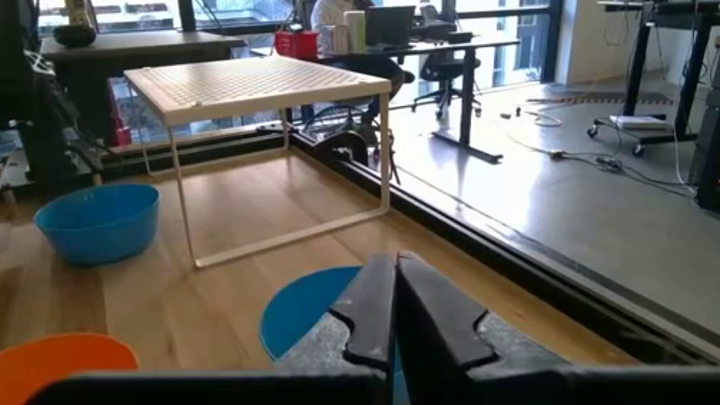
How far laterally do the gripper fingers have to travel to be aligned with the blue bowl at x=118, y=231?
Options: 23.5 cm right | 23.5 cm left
23.5 cm left
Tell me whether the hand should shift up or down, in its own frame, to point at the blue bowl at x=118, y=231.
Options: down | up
down
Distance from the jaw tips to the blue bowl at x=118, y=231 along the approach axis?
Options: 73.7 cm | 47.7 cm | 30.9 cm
30.9 cm
